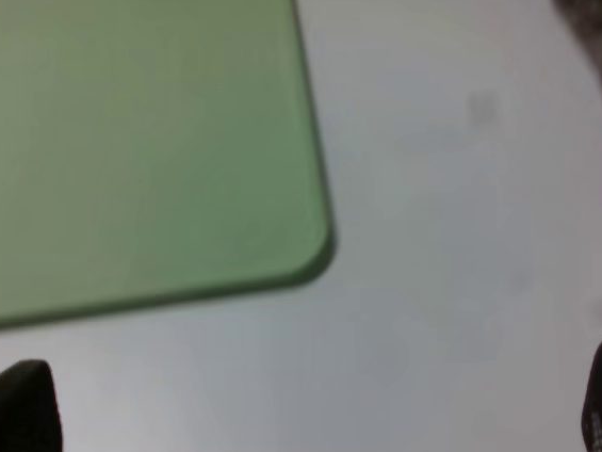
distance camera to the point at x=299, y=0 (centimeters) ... 51.1
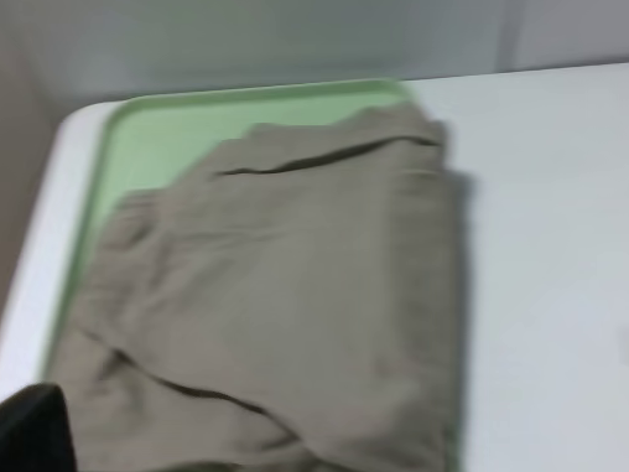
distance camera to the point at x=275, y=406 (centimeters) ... 40.1
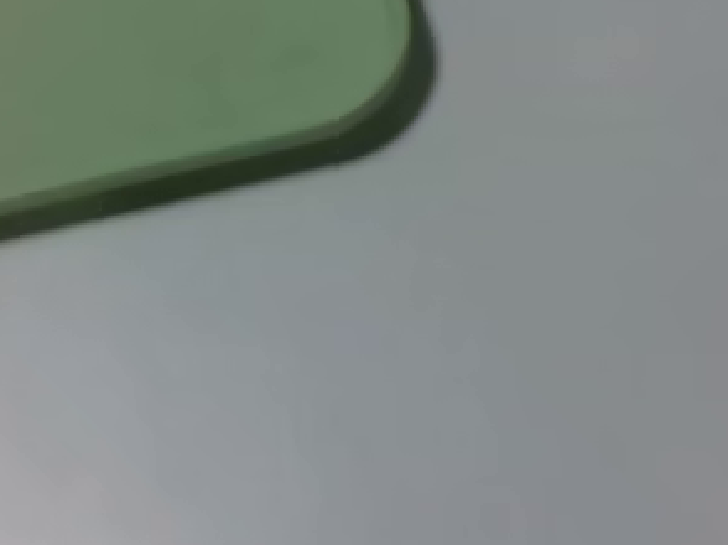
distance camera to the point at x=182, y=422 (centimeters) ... 37.1
